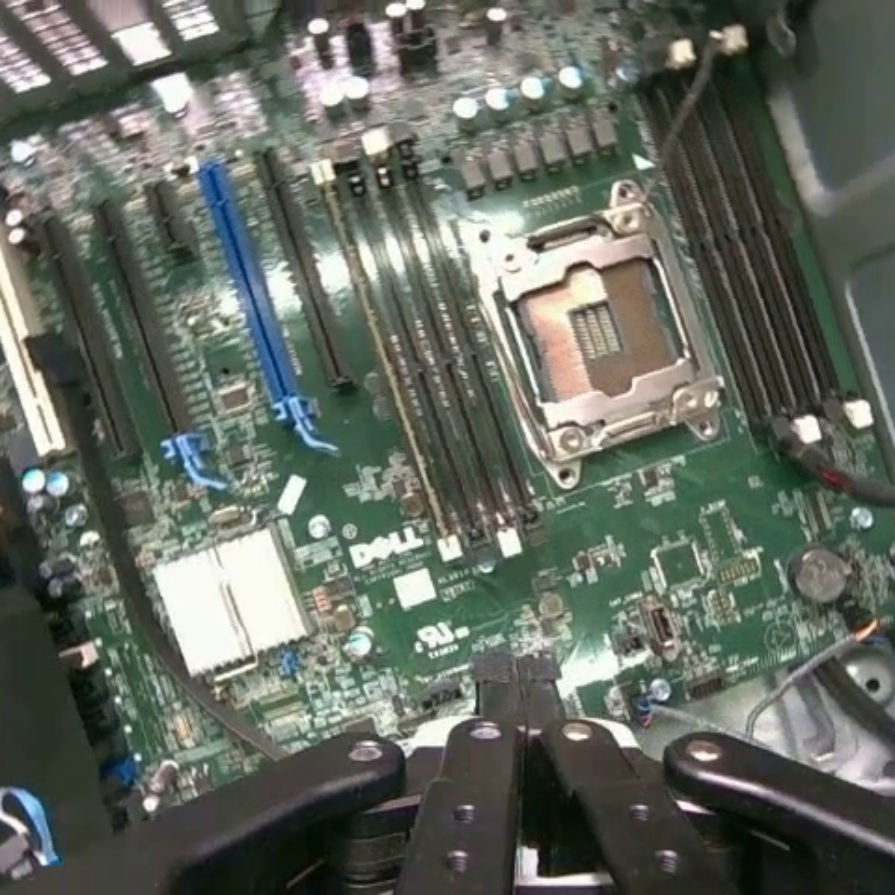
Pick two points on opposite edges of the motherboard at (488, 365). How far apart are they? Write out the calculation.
True size ≈ 30.5 cm
Edges: (28, 512), (815, 262)
Size in pixels = √((815 − 28)² + (512 − 262)²) = 826 px
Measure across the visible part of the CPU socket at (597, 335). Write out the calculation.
True size ≈ 8.4 cm
Edges: (559, 224), (633, 439)
Size in pixels = √((633 − 559)² + (439 − 224)²) = 227 px
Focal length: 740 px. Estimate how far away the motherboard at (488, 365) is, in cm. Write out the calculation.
Distance = focal length × true size ÷ size in pixels = 740 × 30.5 ÷ 826 = 27.3 cm
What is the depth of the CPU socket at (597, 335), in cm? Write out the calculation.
Distance = focal length × true size ÷ size in pixels = 740 × 8.4 ÷ 227 = 27.4 cm
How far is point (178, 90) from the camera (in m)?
0.272
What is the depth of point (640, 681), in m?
0.276
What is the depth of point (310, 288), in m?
0.267
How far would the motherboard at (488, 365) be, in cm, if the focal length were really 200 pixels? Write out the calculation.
Distance = focal length × true size ÷ size in pixels = 200 × 30.5 ÷ 826 = 7.4 cm
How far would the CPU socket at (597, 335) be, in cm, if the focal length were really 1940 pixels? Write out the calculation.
Distance = focal length × true size ÷ size in pixels = 1940 × 8.4 ÷ 227 = 71.8 cm
